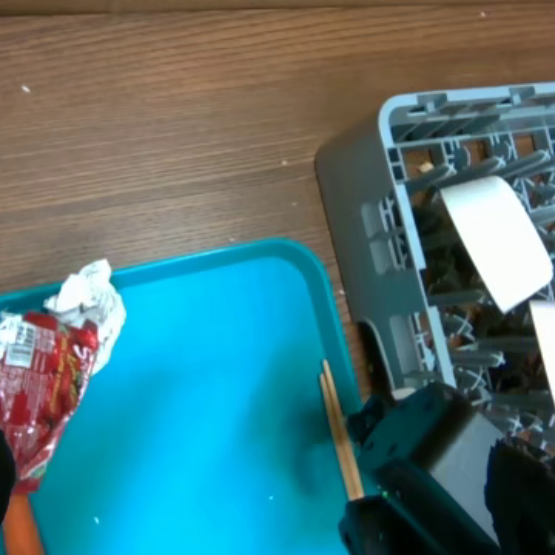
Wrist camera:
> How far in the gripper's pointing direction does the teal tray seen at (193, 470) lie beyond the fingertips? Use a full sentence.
The forward offset of the teal tray seen at (193, 470) from the gripper's fingertips along the gripper's axis is 0.223 m.
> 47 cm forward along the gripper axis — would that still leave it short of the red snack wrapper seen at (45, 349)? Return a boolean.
false
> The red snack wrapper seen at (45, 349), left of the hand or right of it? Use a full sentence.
For alignment with the red snack wrapper seen at (45, 349), the direction of travel is left.
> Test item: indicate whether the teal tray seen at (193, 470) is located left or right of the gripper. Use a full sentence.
The lateral correction needed for the teal tray seen at (193, 470) is to the left.
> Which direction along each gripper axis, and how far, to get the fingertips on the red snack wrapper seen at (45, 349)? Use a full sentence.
Using the gripper's own axes, the move from the fingertips to the red snack wrapper seen at (45, 349) is 0.146 m to the left, 0.128 m down and 0.224 m forward.
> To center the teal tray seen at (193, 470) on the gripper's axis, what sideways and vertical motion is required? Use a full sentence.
The alignment correction needed for the teal tray seen at (193, 470) in the gripper's frame is 0.047 m to the left and 0.245 m down.
